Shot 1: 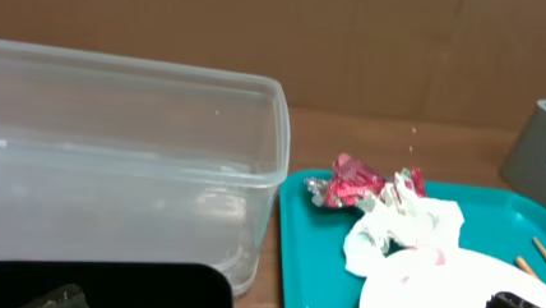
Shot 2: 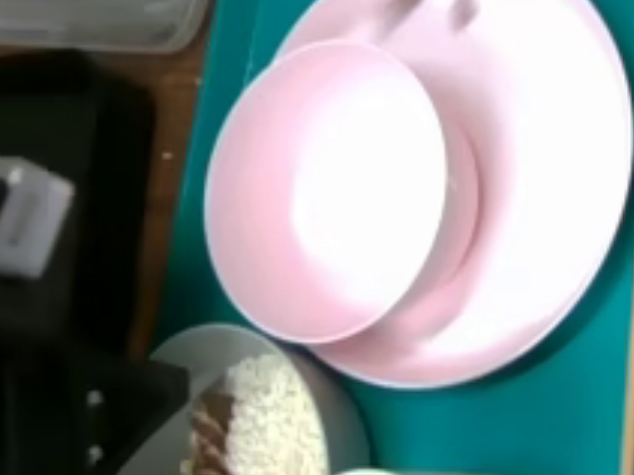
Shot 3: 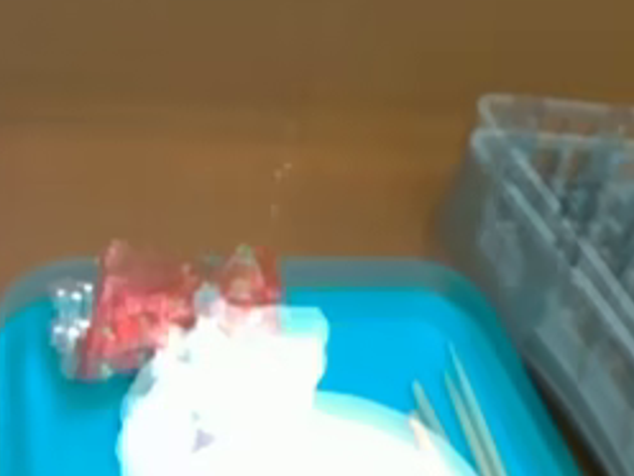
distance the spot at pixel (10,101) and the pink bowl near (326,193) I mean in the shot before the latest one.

0.259 m

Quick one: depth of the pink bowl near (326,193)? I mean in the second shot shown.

0.425 m

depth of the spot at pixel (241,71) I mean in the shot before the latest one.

0.492 m

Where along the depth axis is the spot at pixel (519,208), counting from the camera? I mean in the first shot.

0.449 m

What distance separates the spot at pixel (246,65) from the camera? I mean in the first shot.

0.600 m

